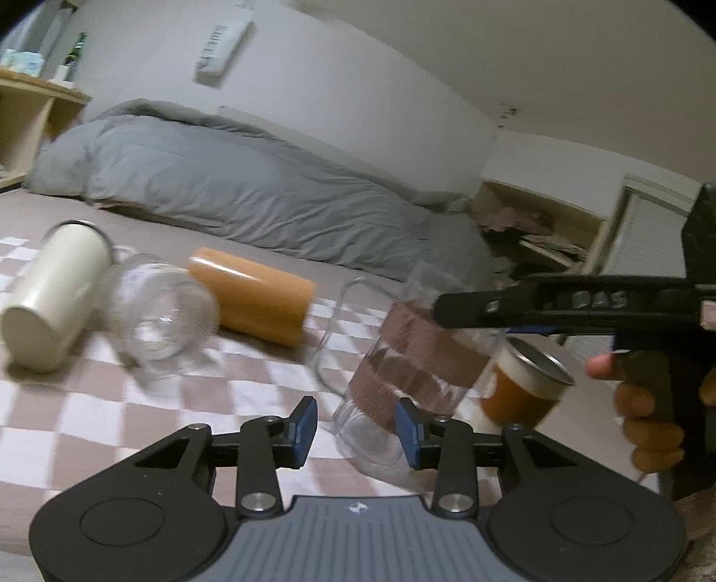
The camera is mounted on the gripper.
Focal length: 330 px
Taking depth into account, point (514, 318) and point (565, 441) are five hundred eighty-two millimetres apart.
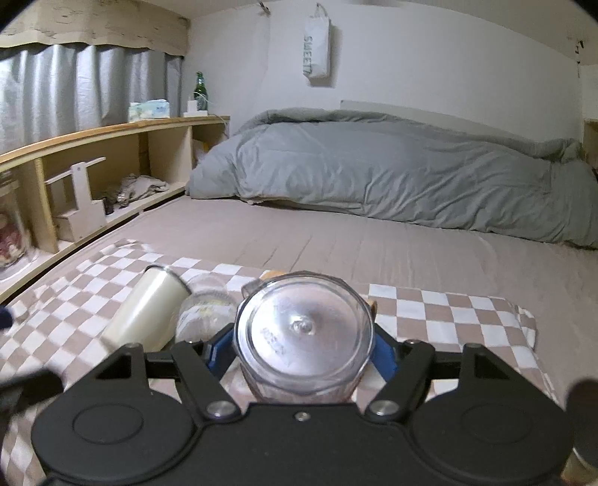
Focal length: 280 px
Taking depth into account, point (502, 136) and point (66, 303) are one thousand five hundred eighty-four millimetres apart.
